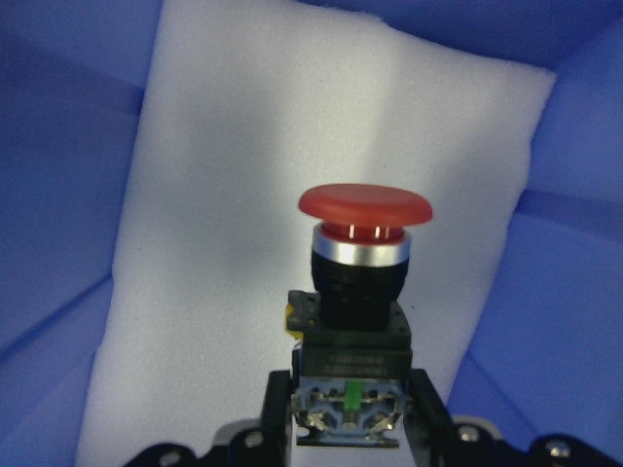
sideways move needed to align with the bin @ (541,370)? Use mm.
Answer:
right 75
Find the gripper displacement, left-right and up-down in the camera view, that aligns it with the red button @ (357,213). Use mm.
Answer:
right 1, up 66
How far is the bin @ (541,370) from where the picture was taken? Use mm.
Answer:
171
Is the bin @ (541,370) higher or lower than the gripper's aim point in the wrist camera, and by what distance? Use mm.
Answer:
up 4
